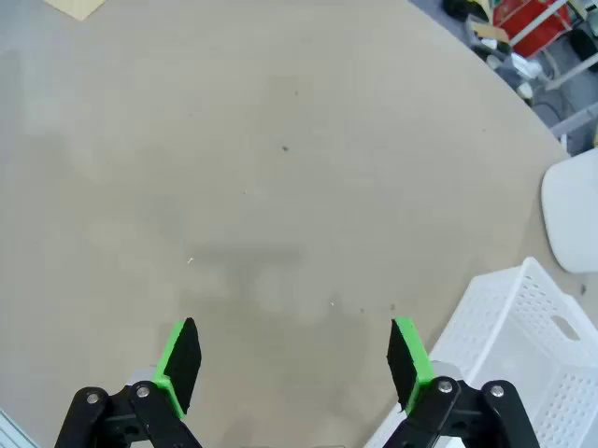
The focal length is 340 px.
Looking through the camera, the spot at [299, 117] is about 27 centimeters away.
The real-world distance between the spot at [354, 256] and the spot at [299, 117] is approximately 12 centimeters.
The z-distance from the camera to the spot at [78, 118] is 23 centimeters.
From the look of it, the spot at [27, 325] is 21 centimeters from the camera.
Seen from the camera, the spot at [354, 256] lies at a depth of 26 centimeters.
